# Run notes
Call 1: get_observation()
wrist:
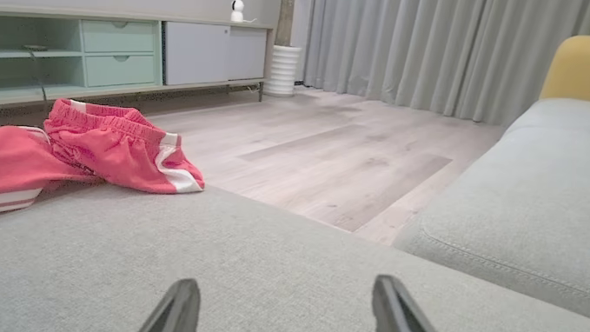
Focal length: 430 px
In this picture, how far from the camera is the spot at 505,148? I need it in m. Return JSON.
{"value_m": 1.04}
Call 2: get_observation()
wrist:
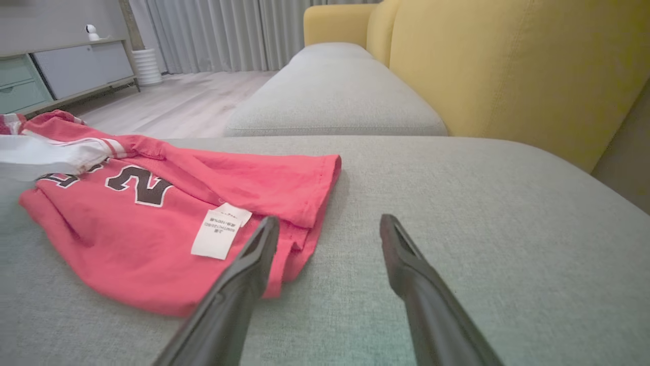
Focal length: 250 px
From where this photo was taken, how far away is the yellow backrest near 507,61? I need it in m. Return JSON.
{"value_m": 0.44}
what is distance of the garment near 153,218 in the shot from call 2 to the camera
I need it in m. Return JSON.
{"value_m": 0.21}
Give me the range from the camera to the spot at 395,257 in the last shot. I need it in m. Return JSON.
{"value_m": 0.08}
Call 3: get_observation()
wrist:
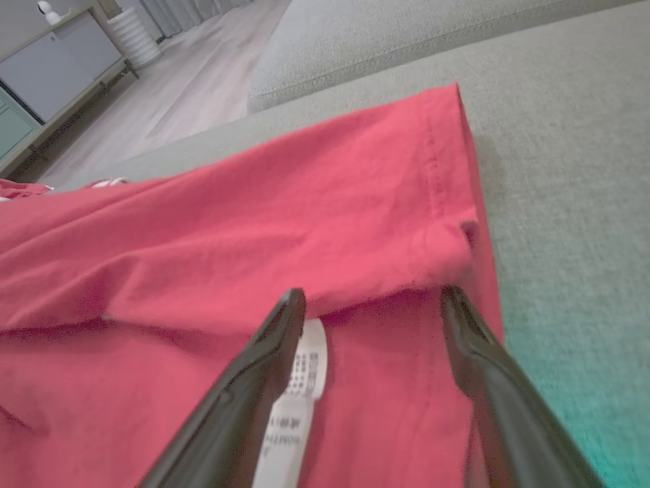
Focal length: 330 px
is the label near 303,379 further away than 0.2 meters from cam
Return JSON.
{"value": false}
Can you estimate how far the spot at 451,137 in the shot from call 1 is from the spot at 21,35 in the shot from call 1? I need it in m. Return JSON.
{"value_m": 2.41}
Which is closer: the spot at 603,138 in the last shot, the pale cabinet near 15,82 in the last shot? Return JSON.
{"value": "spot at 603,138 in the last shot"}
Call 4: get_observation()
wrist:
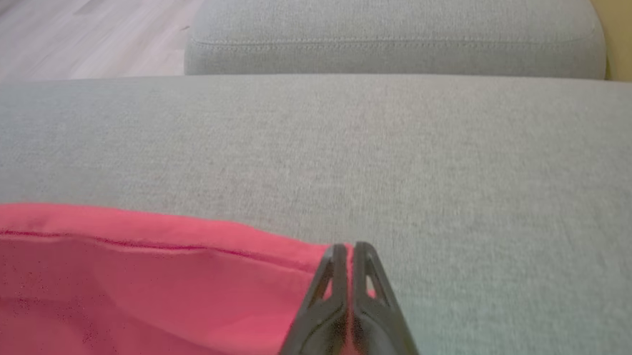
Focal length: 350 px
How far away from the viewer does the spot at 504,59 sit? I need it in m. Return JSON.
{"value_m": 0.41}
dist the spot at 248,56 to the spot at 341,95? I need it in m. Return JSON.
{"value_m": 0.22}
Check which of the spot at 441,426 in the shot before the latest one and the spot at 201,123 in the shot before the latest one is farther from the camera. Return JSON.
{"value": "spot at 201,123 in the shot before the latest one"}
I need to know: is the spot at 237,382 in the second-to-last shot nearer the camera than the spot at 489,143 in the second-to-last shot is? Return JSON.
{"value": true}
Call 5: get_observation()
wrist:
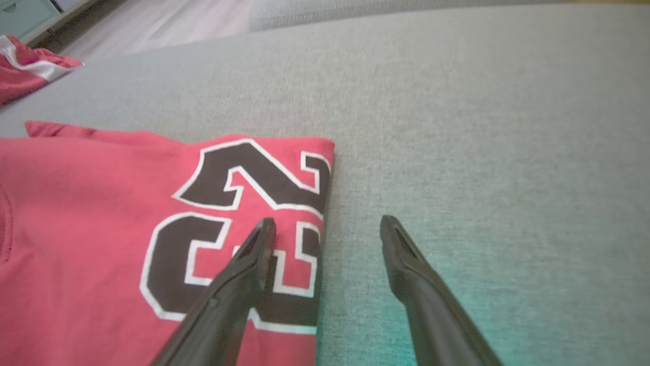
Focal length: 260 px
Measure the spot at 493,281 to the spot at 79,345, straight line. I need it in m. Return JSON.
{"value_m": 0.17}
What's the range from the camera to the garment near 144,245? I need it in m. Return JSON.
{"value_m": 0.10}
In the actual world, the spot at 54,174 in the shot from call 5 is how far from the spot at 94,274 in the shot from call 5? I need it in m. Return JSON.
{"value_m": 0.06}
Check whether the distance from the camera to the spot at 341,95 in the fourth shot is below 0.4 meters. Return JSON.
{"value": true}
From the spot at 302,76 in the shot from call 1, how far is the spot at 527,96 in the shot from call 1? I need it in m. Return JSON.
{"value_m": 1.96}
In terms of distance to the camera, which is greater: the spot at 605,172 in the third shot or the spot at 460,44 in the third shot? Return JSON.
{"value": "spot at 460,44 in the third shot"}
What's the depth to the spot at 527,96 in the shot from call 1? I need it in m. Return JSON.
{"value_m": 3.40}
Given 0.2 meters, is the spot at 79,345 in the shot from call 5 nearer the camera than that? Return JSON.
{"value": true}
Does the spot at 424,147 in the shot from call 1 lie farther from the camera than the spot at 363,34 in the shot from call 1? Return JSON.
{"value": false}
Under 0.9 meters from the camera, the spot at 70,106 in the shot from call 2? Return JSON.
{"value": false}
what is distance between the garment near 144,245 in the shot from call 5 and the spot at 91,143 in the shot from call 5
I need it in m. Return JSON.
{"value_m": 0.08}
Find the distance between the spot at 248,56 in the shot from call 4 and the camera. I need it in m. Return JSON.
{"value_m": 0.47}
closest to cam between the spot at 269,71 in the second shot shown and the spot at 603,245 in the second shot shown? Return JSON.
{"value": "spot at 603,245 in the second shot shown"}
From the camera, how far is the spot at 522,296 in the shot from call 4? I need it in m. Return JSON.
{"value_m": 0.15}
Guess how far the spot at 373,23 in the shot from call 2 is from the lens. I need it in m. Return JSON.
{"value_m": 1.96}
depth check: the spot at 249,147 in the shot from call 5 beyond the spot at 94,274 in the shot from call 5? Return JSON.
{"value": true}
